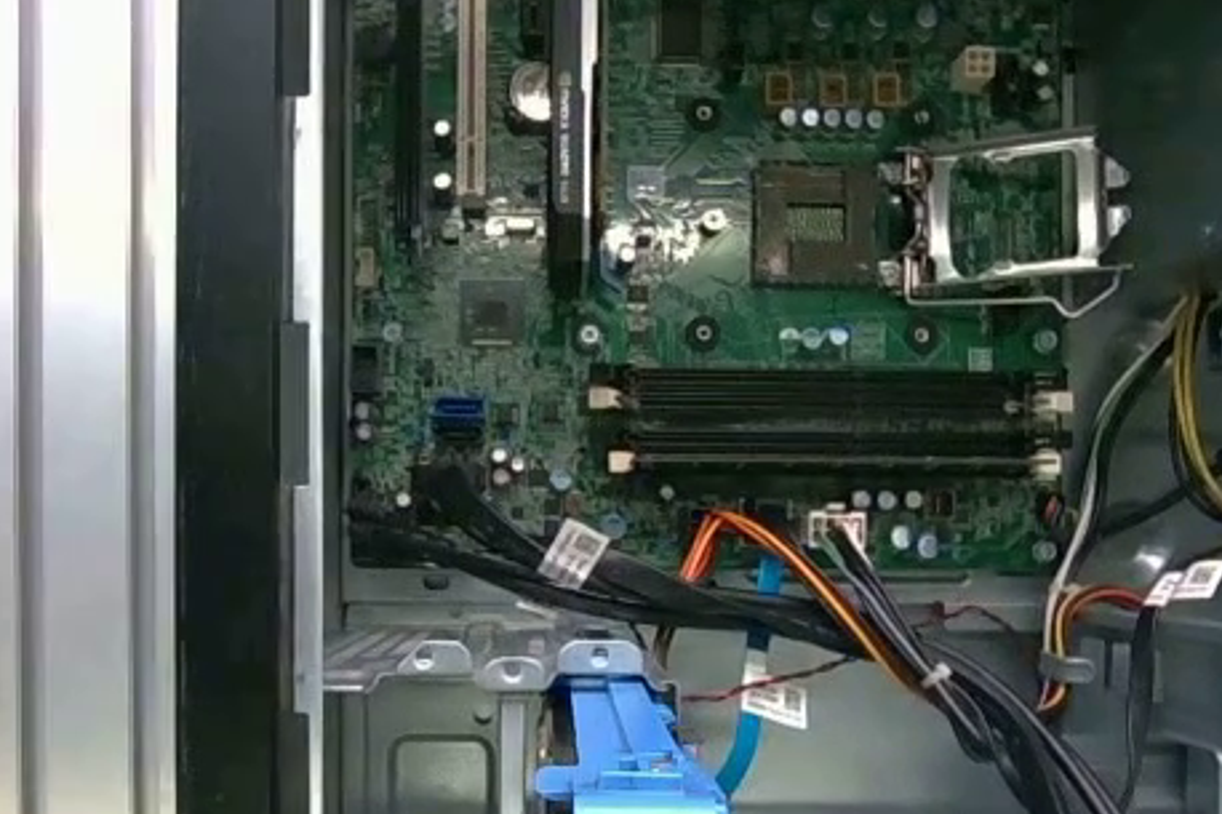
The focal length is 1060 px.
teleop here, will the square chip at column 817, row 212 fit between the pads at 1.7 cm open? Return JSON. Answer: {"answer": false}
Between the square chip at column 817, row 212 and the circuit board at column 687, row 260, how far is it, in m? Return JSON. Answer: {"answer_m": 0.048}
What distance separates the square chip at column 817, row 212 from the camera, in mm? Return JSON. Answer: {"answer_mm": 359}
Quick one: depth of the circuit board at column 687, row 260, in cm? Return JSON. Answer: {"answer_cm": 35.9}
